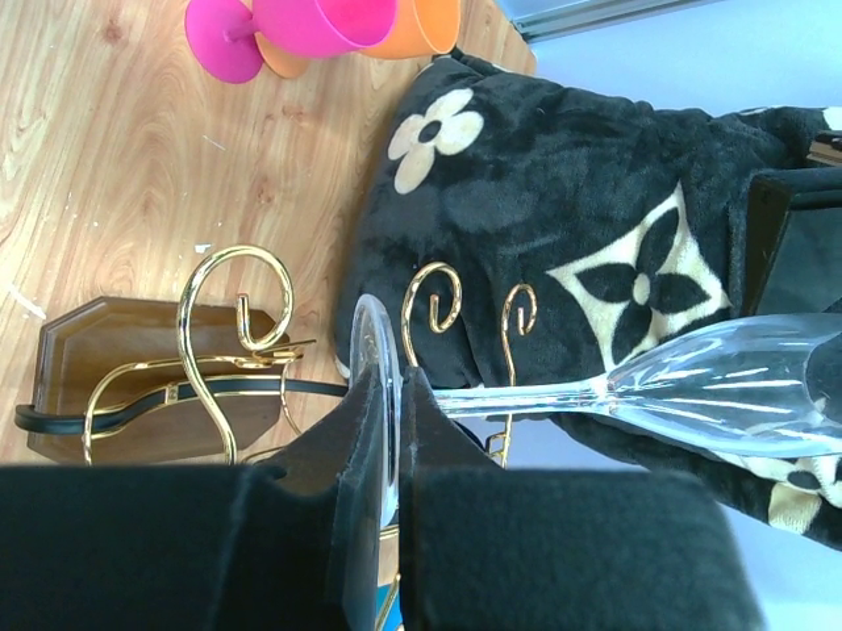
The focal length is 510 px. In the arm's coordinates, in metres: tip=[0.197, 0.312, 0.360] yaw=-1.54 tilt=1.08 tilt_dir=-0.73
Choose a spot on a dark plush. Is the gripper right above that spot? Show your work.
Dark plush: pixel (607, 203)
Going straight down, the gripper lands at: (22, 287)
Offset right in the picture ~ 0.311 m
Offset up in the picture ~ 0.059 m
Picture right, in the arm's axes = (cos(yaw), sin(yaw)) = (cos(-1.54), sin(-1.54)) = (0.031, -1.000)
Picture up, in the arm's axes = (-sin(yaw), cos(yaw)) = (1.000, 0.031)
Move = offset right * picture right + offset up * picture up = 0.311 * (0.031, -1.000) + 0.059 * (1.000, 0.031) = (0.069, -0.309) m
Goal = tip + move = (0.197, 0.312) + (0.069, -0.309) = (0.266, 0.003) m
Distance to move = sqrt(0.069**2 + (-0.309)**2) = 0.317 m
Lined up (within 0.02 m)? 0.317 >= 0.02, so no
